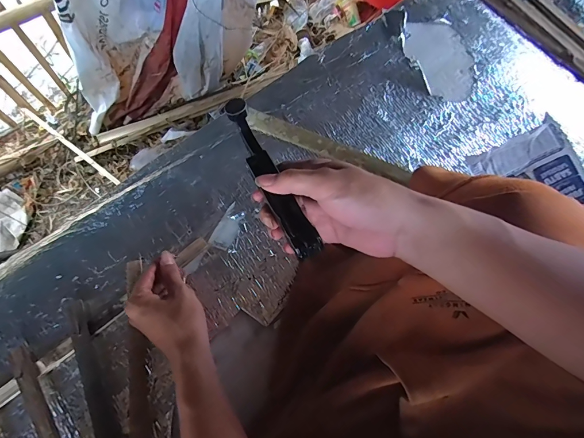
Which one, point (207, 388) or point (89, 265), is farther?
point (89, 265)

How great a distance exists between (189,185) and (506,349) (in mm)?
394

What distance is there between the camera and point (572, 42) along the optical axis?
2.076ft

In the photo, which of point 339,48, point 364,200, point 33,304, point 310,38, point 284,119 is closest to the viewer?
point 364,200

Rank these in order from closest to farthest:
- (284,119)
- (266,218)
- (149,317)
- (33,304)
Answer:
1. (266,218)
2. (149,317)
3. (33,304)
4. (284,119)

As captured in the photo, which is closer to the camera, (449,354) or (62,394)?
(449,354)

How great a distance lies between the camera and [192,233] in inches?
17.50

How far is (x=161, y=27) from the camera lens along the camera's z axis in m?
0.85

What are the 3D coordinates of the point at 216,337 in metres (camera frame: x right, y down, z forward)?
(-0.096, 0.149, 0.409)

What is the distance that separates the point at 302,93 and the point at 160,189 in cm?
26.2

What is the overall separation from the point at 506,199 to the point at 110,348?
459 millimetres

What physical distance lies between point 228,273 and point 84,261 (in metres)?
0.19

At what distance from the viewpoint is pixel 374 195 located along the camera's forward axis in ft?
0.80

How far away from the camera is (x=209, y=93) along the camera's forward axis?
1.13 m

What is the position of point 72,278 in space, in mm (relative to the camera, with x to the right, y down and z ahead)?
(-287, 78, 410)

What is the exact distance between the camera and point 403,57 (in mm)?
554

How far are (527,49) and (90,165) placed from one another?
3.875ft

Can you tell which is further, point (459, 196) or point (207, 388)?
point (459, 196)

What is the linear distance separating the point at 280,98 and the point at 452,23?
0.33 meters

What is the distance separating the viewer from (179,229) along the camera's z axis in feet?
1.45

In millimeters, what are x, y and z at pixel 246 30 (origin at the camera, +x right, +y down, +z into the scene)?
(-147, -591, 1034)

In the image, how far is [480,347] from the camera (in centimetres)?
29.0

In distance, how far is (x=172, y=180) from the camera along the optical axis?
0.46 meters
